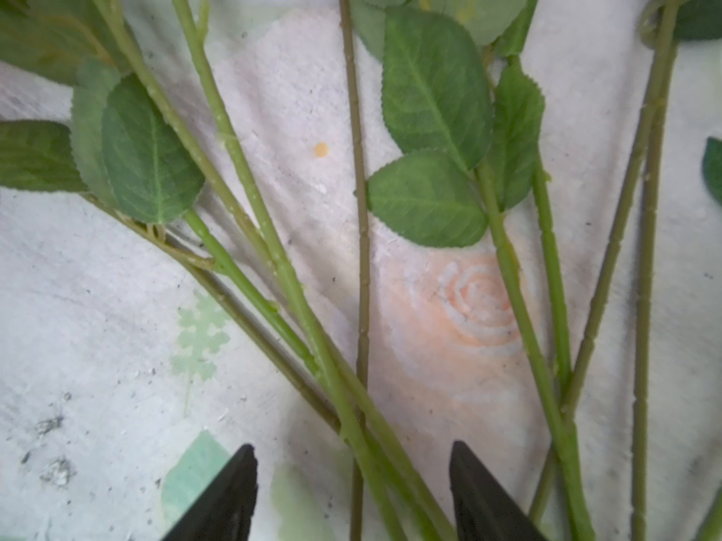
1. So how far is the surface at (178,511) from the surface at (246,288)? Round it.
3 in
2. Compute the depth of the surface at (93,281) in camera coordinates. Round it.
5 in
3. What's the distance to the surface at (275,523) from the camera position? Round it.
4 in
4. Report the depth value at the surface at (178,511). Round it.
4 in
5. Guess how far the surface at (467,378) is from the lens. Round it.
5 in
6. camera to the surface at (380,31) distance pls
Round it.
5 in
